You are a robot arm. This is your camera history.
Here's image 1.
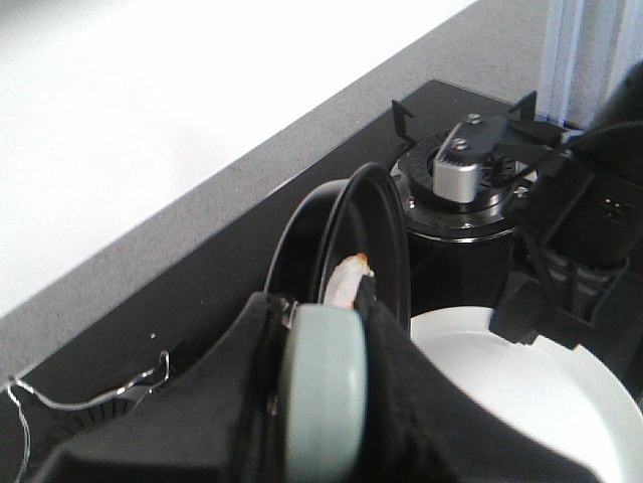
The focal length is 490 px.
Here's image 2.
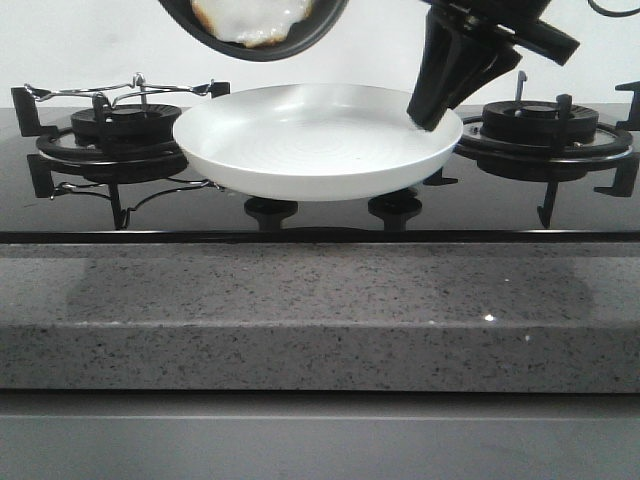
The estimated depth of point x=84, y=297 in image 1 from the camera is 55.0 cm.
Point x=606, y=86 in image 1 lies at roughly 62.6 cm from the camera.
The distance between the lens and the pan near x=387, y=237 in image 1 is 25.5 cm.
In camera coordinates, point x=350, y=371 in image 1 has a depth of 8.4 cm.
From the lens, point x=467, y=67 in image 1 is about 72.9 cm away.
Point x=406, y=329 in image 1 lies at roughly 27.1 cm from the camera.
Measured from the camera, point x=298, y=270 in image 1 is 14.6 cm away.
